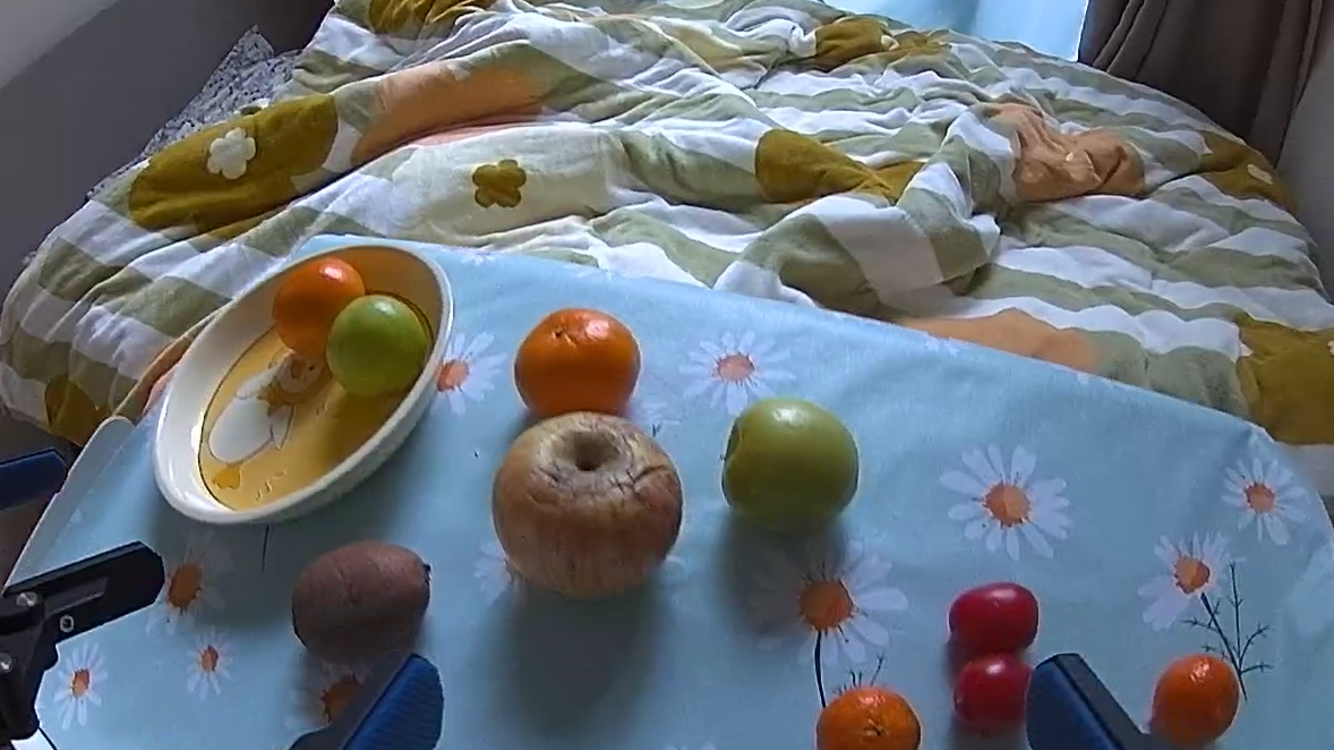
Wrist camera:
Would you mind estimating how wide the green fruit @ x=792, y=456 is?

0.052 m

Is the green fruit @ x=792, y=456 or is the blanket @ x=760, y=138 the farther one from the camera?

the blanket

